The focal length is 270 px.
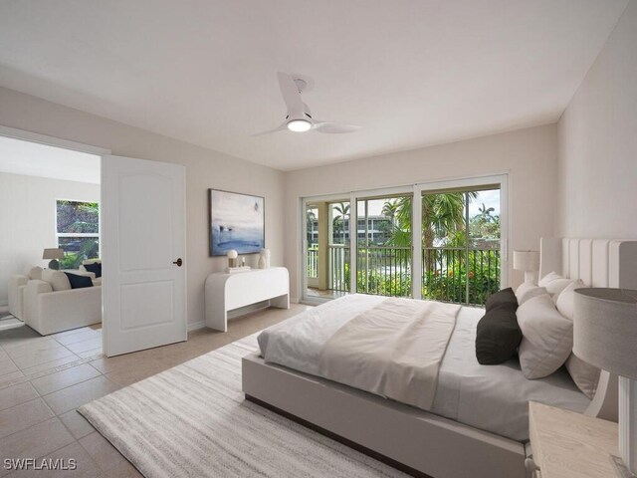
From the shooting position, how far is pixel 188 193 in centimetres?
375

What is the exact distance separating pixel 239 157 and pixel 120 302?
8.73ft

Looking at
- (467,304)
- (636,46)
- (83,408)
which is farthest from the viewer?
(467,304)

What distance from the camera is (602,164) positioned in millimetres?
1853

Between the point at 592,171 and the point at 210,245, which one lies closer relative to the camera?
the point at 592,171

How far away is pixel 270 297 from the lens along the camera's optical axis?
4410 mm

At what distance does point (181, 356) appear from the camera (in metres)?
2.93

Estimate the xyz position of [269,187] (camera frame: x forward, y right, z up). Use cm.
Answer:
(505, -93, 97)

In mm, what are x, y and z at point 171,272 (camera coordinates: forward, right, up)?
(3305, -1813, -412)

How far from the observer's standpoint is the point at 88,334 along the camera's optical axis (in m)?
3.57

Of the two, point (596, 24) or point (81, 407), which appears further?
point (81, 407)

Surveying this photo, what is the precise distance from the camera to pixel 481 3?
150cm

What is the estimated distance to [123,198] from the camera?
296cm

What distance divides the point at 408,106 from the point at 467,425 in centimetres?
263

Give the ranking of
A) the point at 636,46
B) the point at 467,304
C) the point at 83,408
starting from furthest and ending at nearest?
the point at 467,304 > the point at 83,408 > the point at 636,46

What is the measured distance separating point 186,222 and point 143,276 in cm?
93

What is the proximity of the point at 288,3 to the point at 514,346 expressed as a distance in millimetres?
2260

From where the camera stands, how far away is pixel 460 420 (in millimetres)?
1346

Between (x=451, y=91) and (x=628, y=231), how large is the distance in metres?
1.65

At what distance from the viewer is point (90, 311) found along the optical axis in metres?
3.90

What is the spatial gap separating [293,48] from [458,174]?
2806mm

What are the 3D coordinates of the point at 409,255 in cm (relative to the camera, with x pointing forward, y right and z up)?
(445, 152, -27)

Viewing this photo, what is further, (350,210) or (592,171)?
(350,210)
